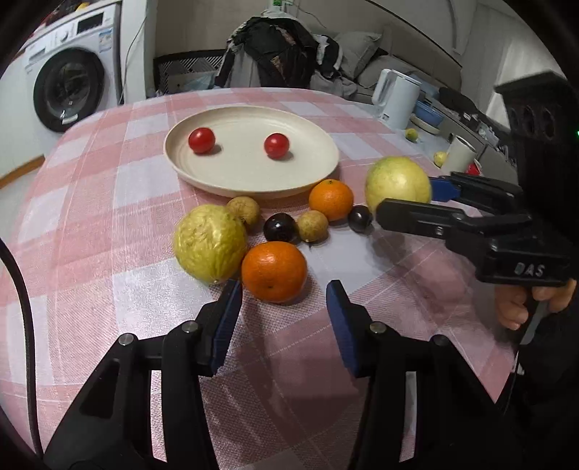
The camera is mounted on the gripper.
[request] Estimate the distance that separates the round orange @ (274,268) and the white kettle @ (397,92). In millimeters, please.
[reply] ~841mm
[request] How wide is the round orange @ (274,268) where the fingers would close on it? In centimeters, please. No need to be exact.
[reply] Close to 4cm.
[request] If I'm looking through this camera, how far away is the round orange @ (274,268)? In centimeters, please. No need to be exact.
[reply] Its depth is about 12cm.
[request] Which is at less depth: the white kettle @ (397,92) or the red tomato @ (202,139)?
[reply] The red tomato is closer to the camera.
